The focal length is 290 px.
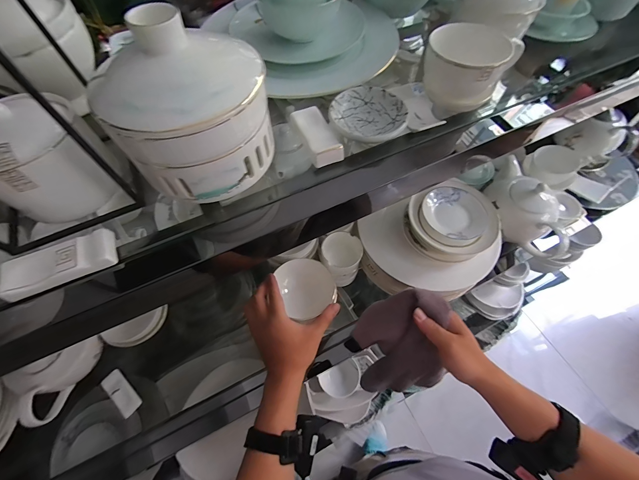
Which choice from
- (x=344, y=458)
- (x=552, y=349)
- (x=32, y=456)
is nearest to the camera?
(x=32, y=456)

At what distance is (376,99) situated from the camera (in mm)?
334

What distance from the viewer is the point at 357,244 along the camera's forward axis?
0.55 m

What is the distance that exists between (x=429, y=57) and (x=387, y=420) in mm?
1419

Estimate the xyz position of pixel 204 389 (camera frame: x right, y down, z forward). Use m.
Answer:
(-0.290, 0.377, 0.724)

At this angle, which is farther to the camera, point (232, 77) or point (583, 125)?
point (583, 125)

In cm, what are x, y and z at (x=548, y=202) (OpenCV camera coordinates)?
(46.8, -7.6, 58.5)

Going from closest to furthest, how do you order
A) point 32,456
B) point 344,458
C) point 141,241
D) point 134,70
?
point 134,70 < point 141,241 < point 32,456 < point 344,458

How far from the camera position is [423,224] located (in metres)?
0.50

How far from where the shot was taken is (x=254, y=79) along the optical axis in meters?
0.23

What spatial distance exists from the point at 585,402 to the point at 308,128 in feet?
6.34

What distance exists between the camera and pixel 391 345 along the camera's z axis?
1.456ft

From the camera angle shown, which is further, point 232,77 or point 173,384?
point 173,384

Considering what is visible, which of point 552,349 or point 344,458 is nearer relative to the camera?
point 344,458

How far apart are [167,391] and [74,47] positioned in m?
0.73

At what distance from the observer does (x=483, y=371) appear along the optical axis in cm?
37.0

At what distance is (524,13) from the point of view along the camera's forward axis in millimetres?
344

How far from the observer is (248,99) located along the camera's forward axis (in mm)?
226

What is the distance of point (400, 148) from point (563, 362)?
1711 millimetres

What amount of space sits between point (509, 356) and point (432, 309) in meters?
1.59

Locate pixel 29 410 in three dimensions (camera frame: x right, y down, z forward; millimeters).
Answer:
(-432, 254, 427)

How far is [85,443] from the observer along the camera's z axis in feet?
2.31

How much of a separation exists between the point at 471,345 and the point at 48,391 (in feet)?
2.15
